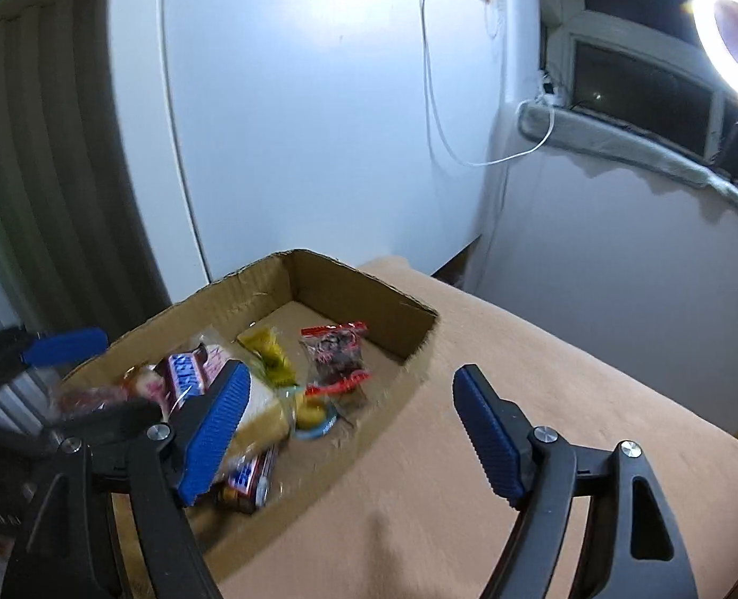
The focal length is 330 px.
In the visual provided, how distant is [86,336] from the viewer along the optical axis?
0.14 metres

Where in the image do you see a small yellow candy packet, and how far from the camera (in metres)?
[270,352], 0.232 metres

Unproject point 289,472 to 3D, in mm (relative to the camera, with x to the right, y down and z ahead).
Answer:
(-50, 115, 190)

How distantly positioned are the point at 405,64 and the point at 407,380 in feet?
1.14

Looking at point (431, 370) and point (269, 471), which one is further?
point (431, 370)

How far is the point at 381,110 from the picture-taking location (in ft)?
1.06

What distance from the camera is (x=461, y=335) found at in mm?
298

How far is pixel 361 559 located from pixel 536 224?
0.68 meters

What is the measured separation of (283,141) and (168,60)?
12.7 centimetres

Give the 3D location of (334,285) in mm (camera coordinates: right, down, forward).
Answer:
(-30, -13, 287)

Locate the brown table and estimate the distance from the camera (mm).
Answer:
(533, 370), 261 mm

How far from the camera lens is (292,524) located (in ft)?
0.53

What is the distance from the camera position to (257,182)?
0.25 m

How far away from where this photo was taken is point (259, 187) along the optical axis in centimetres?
25.7

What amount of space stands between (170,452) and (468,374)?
3.71 inches

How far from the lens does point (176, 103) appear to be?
16.5cm

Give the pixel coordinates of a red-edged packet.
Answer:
[336,354]

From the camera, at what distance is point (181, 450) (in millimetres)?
66

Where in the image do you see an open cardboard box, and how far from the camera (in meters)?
[373,286], 0.259 meters

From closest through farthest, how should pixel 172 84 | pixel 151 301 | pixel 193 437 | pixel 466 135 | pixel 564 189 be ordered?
pixel 193 437 → pixel 172 84 → pixel 151 301 → pixel 466 135 → pixel 564 189

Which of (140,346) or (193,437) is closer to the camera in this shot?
(193,437)
